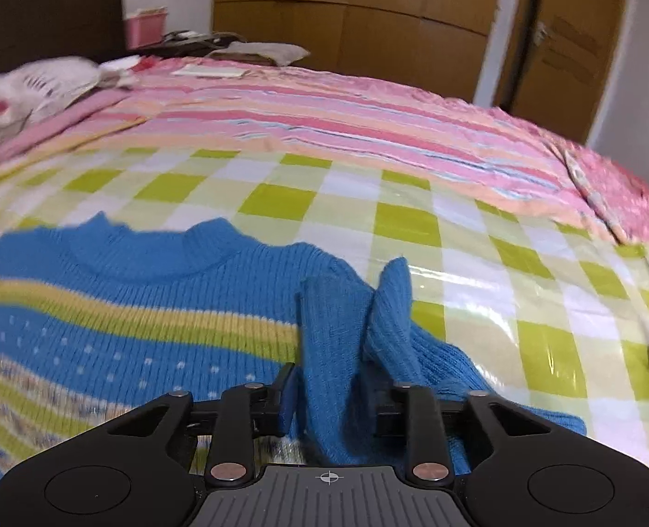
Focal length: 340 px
- Need to know the nearer one: the spot at (303, 31) or the spot at (48, 328).
a) the spot at (48, 328)
b) the spot at (303, 31)
- a)
- What is the distance between the camera and the spot at (190, 388)?
a) 84 mm
b) 148 mm
- b)
- How far are the spot at (547, 287) and the spot at (525, 184) from each other?
a) 128 mm
b) 1116 mm
c) 542 mm
d) 263 mm
- d)
- Check which of the spot at (253, 59) and the spot at (525, 184) is farther from the camera.
a) the spot at (525, 184)
b) the spot at (253, 59)
- b)
- which of the spot at (226, 285) and the spot at (547, 287) does the camera see from farther away
a) the spot at (547, 287)
b) the spot at (226, 285)
- a)
- Measure the straight-line distance from the spot at (226, 285) to the spot at (48, 328).
a) 1142 mm
b) 539 mm
c) 120 mm
d) 255 mm
- c)
- What's the straight distance from the spot at (253, 59) over to the spot at (303, 31)?
a) 1904 mm
b) 896 mm
c) 4046 mm
d) 8597 mm
- b)
